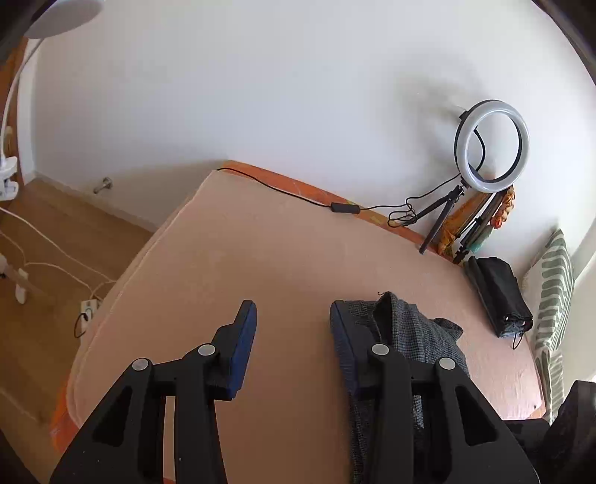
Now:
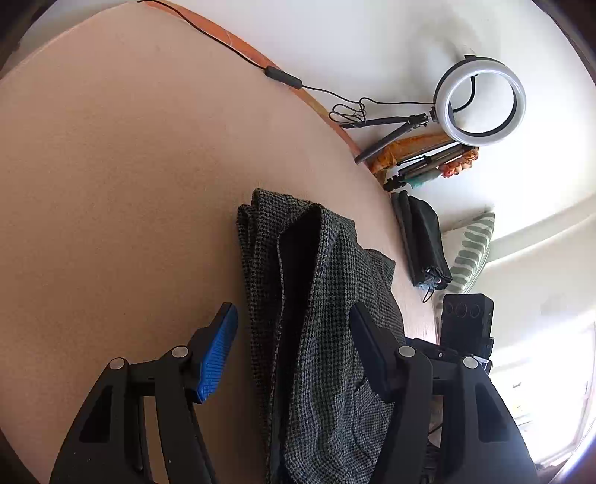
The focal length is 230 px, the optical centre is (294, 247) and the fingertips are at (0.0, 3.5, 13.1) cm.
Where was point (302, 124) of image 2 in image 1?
[369, 244]
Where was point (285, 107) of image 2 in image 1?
[353, 235]
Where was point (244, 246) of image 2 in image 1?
[338, 343]
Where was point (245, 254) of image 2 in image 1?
[339, 348]
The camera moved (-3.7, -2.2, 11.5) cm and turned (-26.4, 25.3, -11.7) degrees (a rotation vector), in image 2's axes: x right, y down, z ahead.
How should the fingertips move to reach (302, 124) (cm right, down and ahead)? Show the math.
Same point in image 1: (369, 244)
Lens distortion: too large to triangulate
Depth by eye: about 29.5 cm
Right of the camera: about 1.1 cm
Down from the camera: about -17.6 cm
Offset = (right, down, depth) - fingertips = (1.1, -17.6, 29.5) - (0.0, 3.5, 13.1) = (1.1, -21.1, 16.4) cm
Would closing now pinch that exact spot? no
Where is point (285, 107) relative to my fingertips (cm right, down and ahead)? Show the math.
Same point in image 1: (353, 235)
Lens distortion: too large to triangulate
Depth by eye: about 27.3 cm
Right of the camera: about -1.3 cm
Down from the camera: about -19.2 cm
Offset = (right, down, depth) - fingertips = (-1.3, -19.2, 27.3) - (0.0, 3.5, 13.1) = (-1.3, -22.7, 14.2) cm
Would closing now pinch that exact spot? no
